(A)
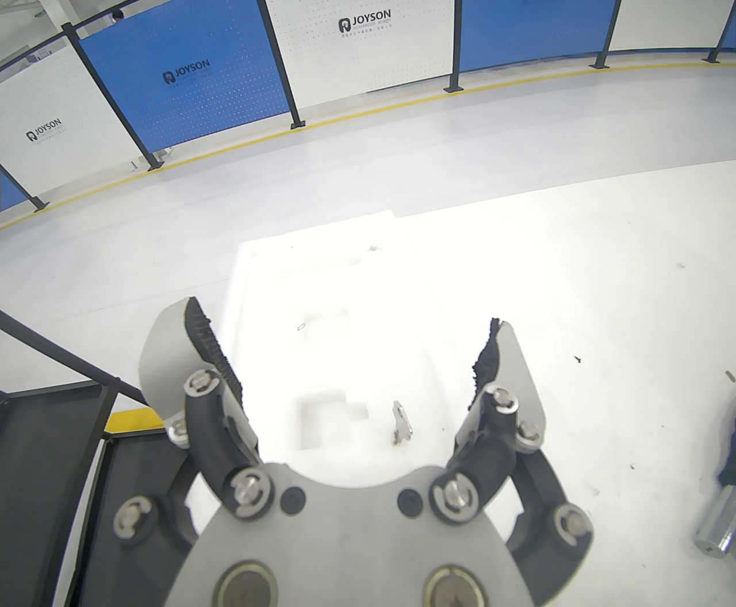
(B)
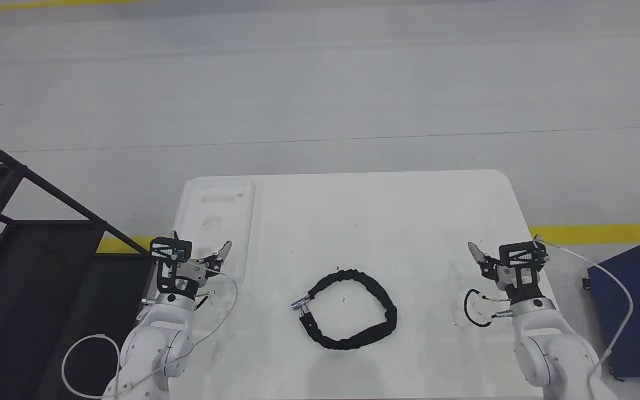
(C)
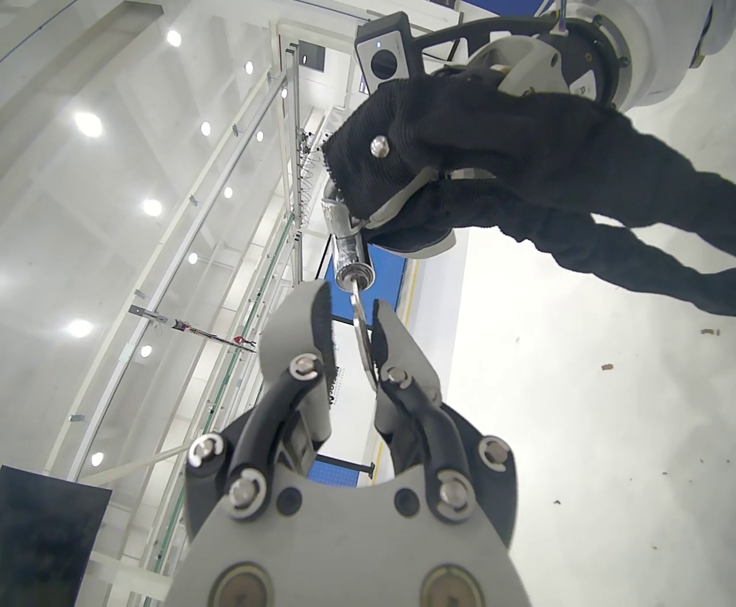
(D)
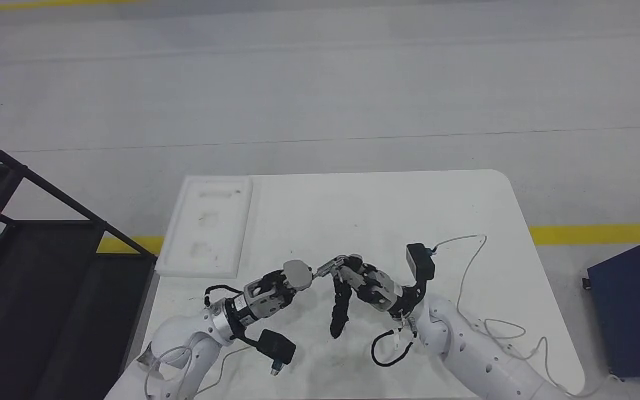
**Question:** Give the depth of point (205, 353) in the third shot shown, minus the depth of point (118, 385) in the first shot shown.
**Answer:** 228.8 in

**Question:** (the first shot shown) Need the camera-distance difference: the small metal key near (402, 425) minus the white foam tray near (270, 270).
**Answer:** -4.8 in

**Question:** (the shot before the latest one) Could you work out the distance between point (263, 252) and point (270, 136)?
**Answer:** 109.2 in

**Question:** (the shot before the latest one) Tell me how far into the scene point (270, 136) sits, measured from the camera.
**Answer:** 253.1 in

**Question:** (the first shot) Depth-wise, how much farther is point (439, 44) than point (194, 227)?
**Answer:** 17.0 in

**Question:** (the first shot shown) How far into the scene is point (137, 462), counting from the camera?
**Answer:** 32.3 in

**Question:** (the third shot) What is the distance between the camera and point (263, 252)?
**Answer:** 273.9 in

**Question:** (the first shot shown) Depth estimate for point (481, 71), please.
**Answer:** 91.8 in

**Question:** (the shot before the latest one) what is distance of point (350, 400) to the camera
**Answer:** 117.2 in

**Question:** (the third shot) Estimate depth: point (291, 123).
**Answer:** 240.0 in

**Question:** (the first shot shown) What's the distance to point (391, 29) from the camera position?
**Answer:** 79.6 in

